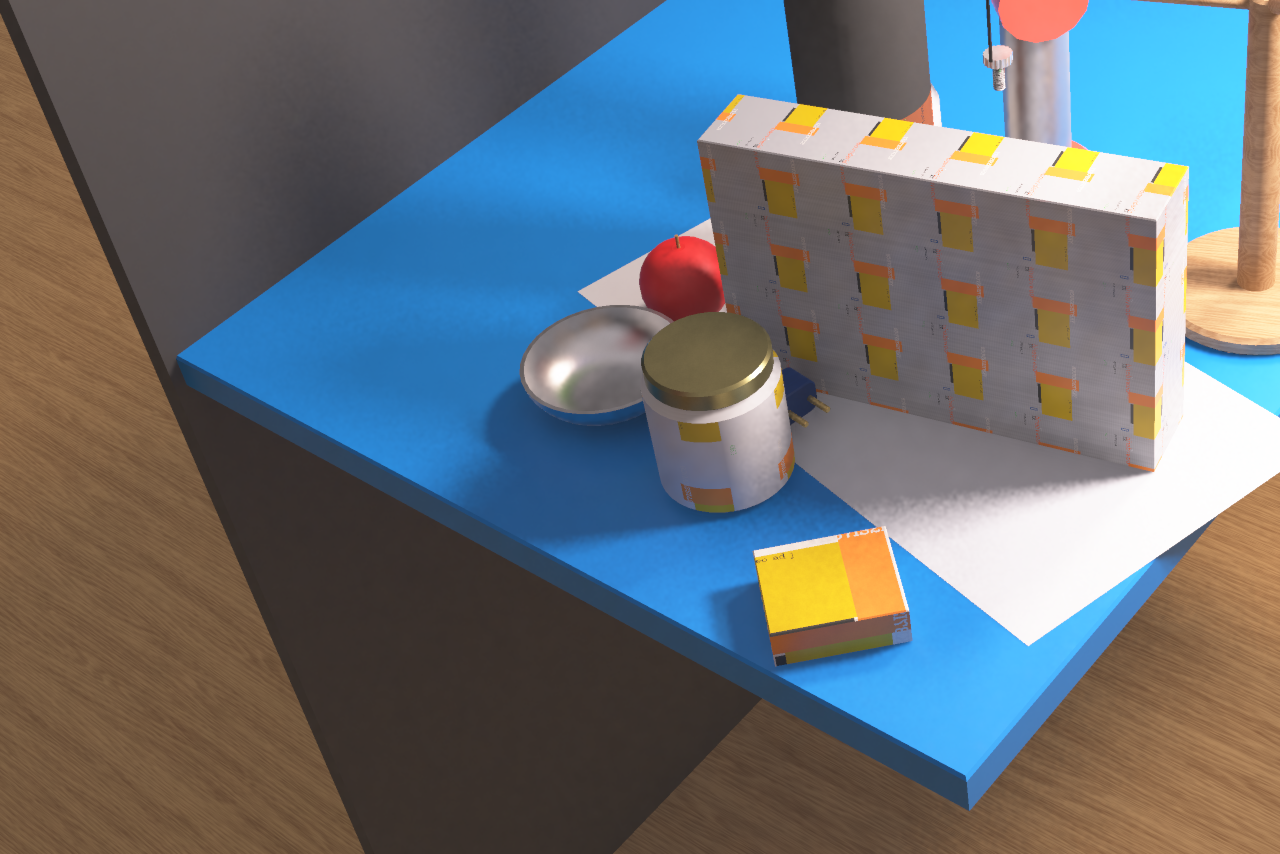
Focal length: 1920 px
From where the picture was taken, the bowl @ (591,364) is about 4.4 feet away.
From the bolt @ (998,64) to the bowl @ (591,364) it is 1.1 feet.
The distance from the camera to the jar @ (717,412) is 3.8 feet.
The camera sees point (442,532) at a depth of 5.7 feet.
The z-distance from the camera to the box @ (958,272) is 3.8 feet.
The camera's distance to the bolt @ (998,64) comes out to 4.1 feet.
